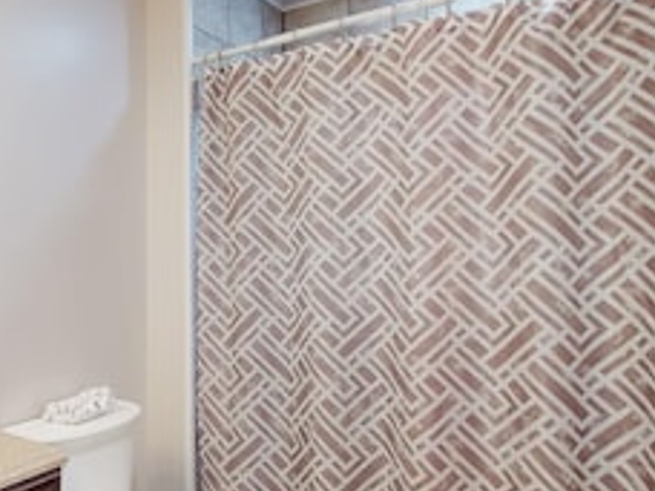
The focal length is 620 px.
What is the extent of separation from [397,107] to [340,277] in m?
0.50

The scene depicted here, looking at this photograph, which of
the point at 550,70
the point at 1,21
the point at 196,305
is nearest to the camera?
the point at 1,21

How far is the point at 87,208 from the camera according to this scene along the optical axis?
5.97 feet

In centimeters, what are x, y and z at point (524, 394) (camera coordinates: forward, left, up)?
(177, -42, -36)

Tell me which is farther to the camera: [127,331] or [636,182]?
[127,331]

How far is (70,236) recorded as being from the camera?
1.74 meters

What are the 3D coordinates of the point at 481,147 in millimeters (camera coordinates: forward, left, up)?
(1808, -333, 250)

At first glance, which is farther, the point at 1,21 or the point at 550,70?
the point at 550,70

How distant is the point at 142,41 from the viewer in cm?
210

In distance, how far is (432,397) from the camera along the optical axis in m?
1.82

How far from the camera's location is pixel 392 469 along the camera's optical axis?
6.15 feet

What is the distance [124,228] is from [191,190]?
0.87ft

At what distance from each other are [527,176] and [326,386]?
766 mm

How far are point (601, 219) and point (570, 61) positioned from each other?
38 centimetres

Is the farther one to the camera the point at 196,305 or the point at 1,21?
the point at 196,305

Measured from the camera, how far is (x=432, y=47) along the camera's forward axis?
184cm

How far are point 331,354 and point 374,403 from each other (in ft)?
0.57

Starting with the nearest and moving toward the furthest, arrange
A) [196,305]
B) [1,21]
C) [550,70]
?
[1,21], [550,70], [196,305]

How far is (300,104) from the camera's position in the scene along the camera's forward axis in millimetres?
1978

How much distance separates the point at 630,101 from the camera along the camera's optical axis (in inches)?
67.1

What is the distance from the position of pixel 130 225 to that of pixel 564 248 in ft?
4.01

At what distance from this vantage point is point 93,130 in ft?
6.05

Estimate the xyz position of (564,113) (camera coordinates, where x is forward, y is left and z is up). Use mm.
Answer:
(1756, -498, 316)
